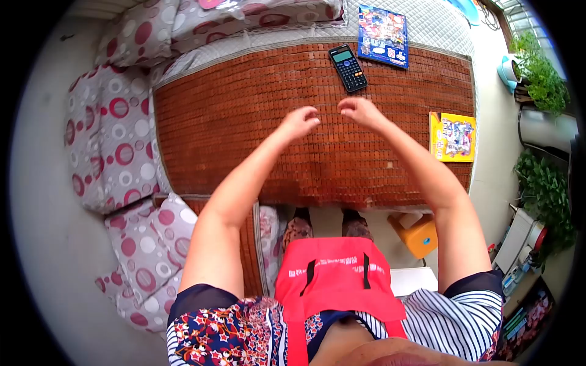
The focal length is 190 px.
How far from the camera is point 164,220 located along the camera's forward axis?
0.751 meters

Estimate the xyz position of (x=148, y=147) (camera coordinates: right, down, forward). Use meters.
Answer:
(-0.859, -0.204, 0.819)

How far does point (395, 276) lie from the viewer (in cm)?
130.5

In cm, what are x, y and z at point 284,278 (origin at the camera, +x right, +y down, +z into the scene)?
(-4.7, 34.5, 61.3)

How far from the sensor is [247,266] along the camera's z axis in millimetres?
922

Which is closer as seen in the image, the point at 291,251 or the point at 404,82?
the point at 404,82

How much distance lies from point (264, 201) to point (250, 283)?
1.743 ft

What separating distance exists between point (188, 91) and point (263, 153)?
60.3cm

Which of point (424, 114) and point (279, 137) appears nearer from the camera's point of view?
point (279, 137)

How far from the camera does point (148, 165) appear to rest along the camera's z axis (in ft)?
2.592

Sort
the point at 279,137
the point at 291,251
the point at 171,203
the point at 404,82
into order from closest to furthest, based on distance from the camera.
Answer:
the point at 279,137
the point at 404,82
the point at 291,251
the point at 171,203

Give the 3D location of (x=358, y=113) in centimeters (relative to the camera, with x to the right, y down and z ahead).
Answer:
(13.7, -15.4, 38.9)

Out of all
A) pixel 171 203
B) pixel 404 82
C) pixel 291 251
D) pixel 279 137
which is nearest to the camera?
pixel 279 137

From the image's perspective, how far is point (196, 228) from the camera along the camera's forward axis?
0.260m

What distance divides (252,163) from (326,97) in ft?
1.281

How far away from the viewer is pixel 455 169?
0.583 meters

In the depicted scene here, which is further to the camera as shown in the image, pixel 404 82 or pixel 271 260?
pixel 271 260

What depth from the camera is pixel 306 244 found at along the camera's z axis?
73.4cm

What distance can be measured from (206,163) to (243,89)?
35.7cm

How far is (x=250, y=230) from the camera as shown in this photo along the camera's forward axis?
0.846 metres

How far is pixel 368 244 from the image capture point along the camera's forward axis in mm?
664

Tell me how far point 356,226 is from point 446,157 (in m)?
0.507

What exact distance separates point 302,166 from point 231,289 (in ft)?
1.756
